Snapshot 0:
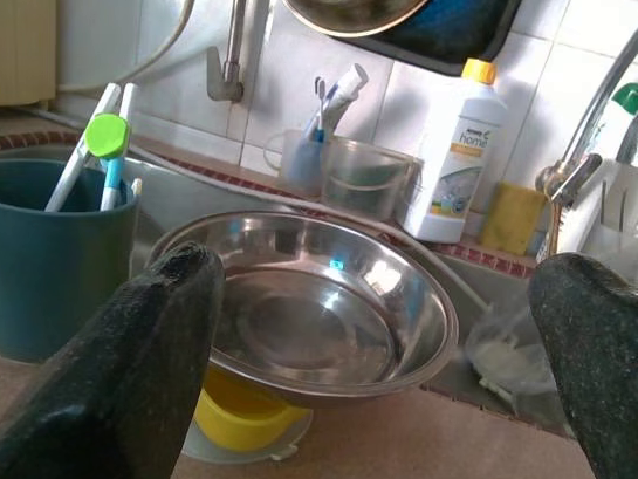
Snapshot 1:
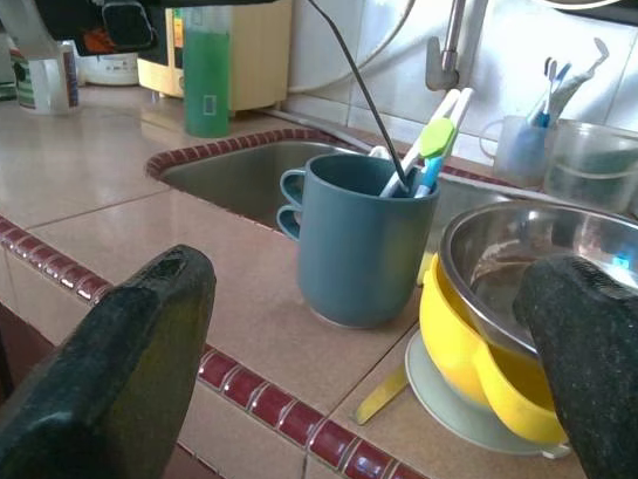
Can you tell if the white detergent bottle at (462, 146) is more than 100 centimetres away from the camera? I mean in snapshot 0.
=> No.
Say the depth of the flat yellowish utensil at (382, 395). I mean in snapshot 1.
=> Approx. 25.0 centimetres.
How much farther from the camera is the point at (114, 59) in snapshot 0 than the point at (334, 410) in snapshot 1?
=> 48.8 centimetres.
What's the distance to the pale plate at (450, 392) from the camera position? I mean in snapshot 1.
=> Approx. 22.9 centimetres.
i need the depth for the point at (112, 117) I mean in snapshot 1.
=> Approx. 70.0 centimetres.
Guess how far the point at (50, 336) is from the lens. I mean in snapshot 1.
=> Approx. 36.4 centimetres.
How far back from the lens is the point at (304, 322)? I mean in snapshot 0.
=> Approx. 24.3 centimetres.
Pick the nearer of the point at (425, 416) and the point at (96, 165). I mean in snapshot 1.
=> The point at (425, 416).
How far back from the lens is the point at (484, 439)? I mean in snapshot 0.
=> Approx. 28.2 centimetres.
